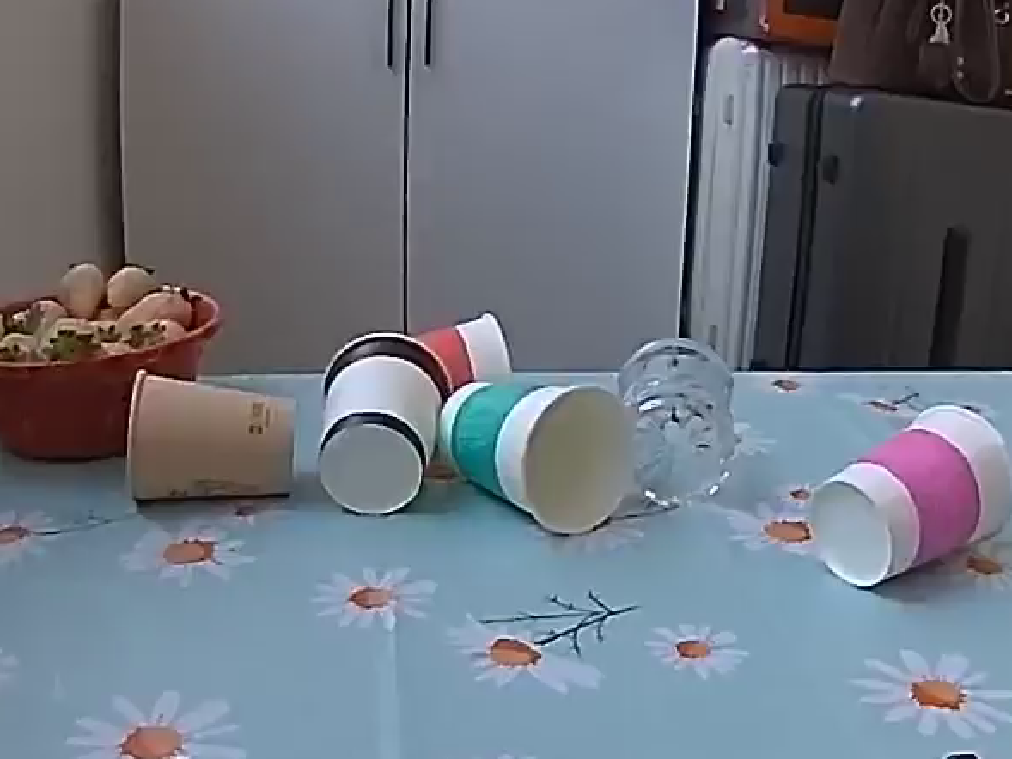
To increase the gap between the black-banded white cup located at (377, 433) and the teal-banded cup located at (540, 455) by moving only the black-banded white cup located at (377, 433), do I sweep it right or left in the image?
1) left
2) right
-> 1) left
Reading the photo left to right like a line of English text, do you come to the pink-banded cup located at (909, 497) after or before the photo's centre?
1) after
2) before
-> 1) after
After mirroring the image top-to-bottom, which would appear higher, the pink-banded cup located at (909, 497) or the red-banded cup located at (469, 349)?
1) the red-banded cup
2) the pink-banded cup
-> 2) the pink-banded cup
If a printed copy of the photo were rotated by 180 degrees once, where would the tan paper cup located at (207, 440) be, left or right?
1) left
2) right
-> 2) right
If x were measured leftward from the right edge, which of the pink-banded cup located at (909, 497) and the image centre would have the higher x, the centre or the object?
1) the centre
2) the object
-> 1) the centre
